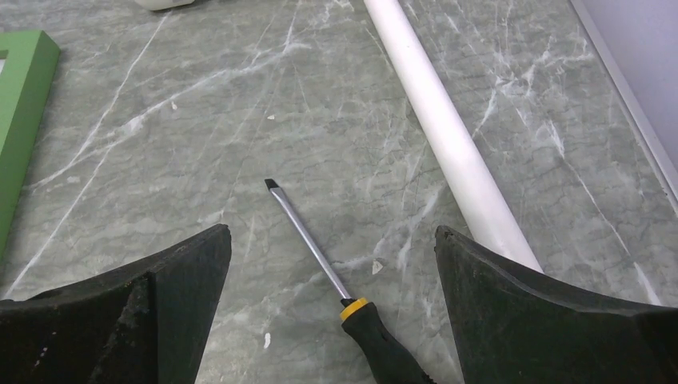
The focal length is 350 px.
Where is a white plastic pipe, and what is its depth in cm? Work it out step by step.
Location: (443, 136)
Endpoints: (431, 147), (466, 129)
Size in the image = sqrt((466 - 431)^2 + (147 - 129)^2) = 39 px
Real size: about 2.4 cm
Distance from the camera = focal length * real size / size in the image = 350 * 2.4 / 39 = 21.5 cm
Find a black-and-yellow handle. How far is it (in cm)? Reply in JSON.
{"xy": [379, 340], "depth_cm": 17.4}
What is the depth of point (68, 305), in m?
0.064
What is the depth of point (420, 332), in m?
0.191
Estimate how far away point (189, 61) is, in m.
0.285
